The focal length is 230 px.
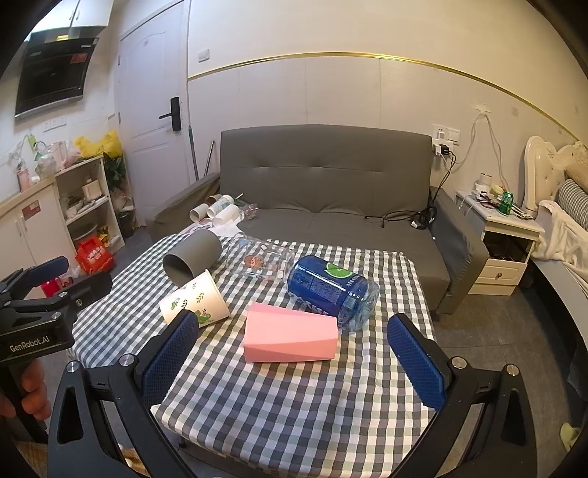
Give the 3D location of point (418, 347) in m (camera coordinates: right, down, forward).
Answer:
(0.050, 0.040, 0.074)

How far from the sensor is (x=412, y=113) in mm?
908

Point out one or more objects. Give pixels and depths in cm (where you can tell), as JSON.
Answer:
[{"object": "grey cup", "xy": [193, 257], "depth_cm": 33.7}, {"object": "blue plastic bottle", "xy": [331, 287], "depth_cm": 26.3}, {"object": "clear glass", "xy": [261, 259]}, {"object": "nightstand", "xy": [504, 239]}, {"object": "white leaf-print paper cup", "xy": [195, 302], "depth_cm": 25.3}, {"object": "pink faceted cup", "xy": [290, 333], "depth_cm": 21.7}]

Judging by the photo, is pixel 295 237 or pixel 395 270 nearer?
pixel 395 270

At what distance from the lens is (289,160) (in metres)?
1.109

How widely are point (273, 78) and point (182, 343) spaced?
1333 mm

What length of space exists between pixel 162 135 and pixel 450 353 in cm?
214.6

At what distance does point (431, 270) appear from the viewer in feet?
2.322

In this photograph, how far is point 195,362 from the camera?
0.232 m

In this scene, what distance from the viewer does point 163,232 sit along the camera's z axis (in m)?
0.909

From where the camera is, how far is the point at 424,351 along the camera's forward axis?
70 mm

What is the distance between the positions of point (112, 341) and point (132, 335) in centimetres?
3.9

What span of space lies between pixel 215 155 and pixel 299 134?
591mm

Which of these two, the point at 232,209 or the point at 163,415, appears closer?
the point at 163,415

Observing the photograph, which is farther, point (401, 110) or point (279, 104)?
point (279, 104)

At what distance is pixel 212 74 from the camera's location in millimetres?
1038

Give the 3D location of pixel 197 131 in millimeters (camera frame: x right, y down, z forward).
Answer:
(-635, -757, 1258)

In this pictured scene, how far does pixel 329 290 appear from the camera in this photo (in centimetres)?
26.4
